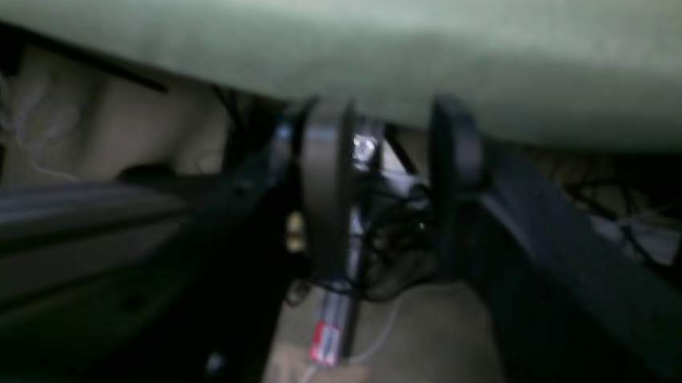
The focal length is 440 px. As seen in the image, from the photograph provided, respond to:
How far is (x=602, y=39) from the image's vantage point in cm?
10.9

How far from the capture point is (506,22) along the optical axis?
115 mm

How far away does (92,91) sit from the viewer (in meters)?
0.852

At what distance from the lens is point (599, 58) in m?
0.110

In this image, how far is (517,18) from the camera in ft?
0.374

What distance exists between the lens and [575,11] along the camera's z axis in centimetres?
10.9

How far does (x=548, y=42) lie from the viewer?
113mm

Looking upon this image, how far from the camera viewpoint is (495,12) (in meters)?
0.116
